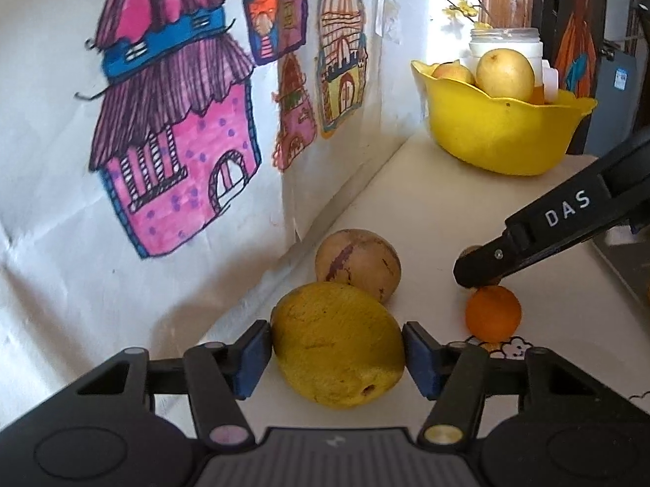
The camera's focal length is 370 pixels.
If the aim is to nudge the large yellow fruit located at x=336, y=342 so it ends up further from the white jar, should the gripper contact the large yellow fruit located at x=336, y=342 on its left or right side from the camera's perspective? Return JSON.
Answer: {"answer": "right"}
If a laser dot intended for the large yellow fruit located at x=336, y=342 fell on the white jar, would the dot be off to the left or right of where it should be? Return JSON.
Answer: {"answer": "right"}
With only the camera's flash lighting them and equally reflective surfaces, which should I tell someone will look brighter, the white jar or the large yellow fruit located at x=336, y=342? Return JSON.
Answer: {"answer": "the large yellow fruit"}
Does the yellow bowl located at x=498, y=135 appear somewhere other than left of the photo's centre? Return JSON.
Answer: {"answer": "yes"}
